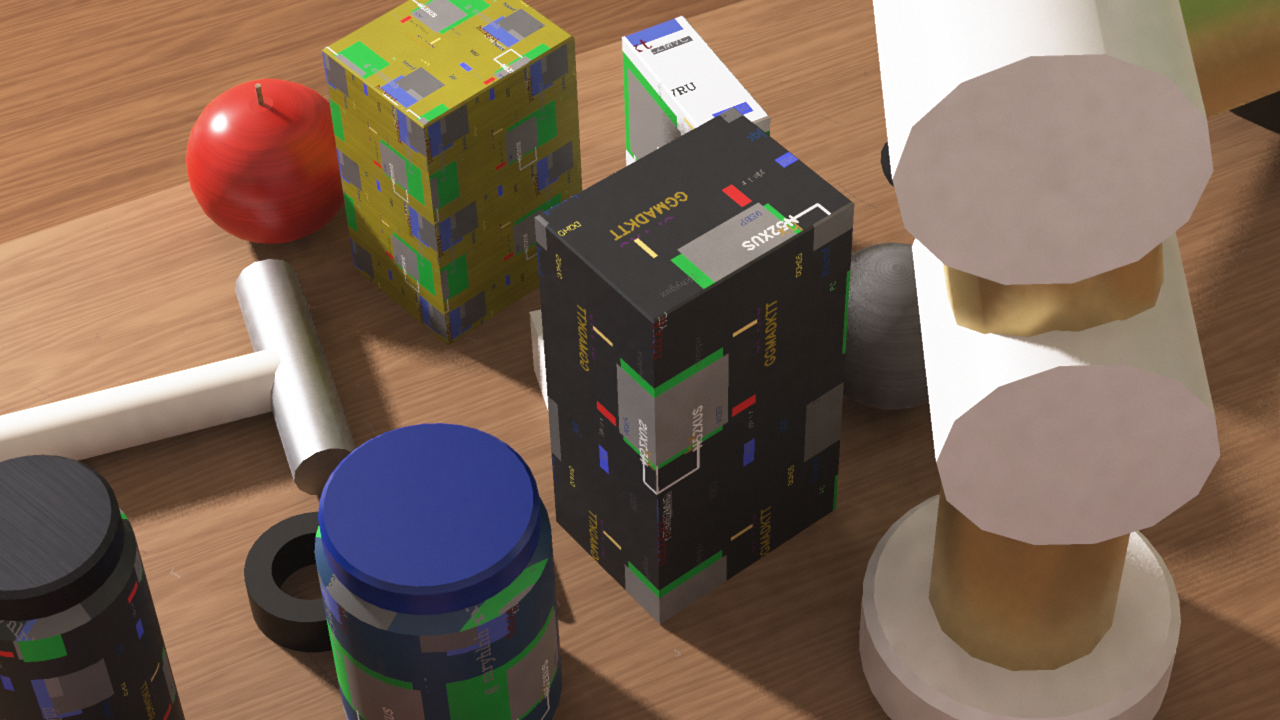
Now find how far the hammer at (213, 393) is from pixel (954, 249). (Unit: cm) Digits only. 39.0
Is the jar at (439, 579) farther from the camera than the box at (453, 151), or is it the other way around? box
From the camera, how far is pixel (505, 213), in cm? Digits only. 101.0
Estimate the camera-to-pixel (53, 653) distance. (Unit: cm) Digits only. 78.1
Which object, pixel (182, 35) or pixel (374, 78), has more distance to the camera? pixel (182, 35)
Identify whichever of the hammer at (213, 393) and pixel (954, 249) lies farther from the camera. hammer at (213, 393)
